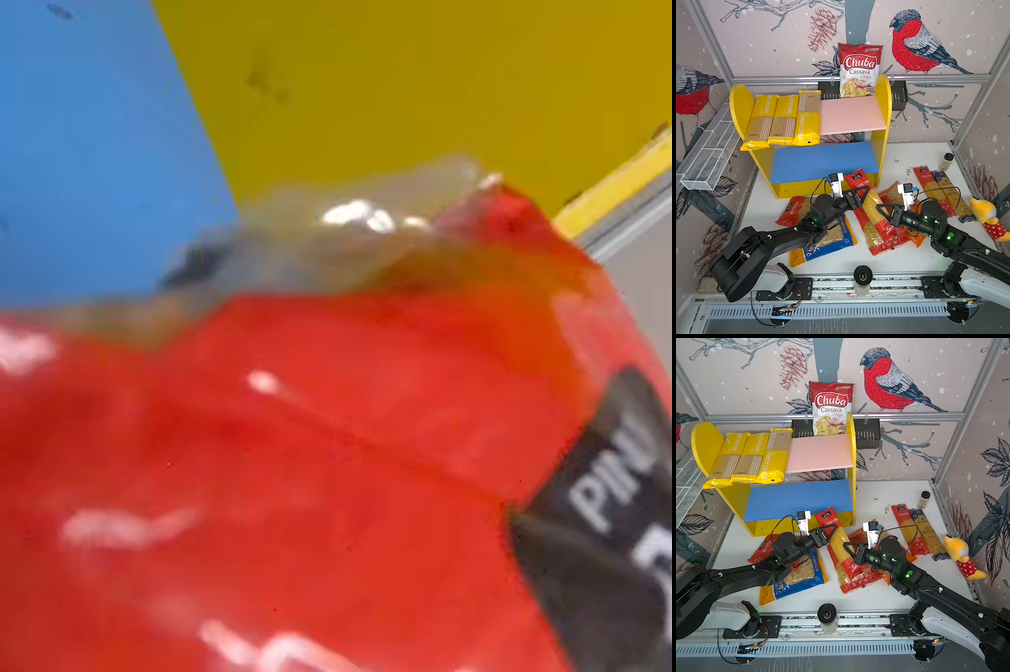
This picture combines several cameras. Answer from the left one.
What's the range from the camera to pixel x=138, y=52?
27.1 centimetres

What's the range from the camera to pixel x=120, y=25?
27.1 centimetres

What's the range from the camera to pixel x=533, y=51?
21.6 centimetres

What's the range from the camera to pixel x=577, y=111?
20.6 centimetres

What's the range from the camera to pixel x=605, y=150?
20.0 centimetres

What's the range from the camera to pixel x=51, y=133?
22.6 centimetres

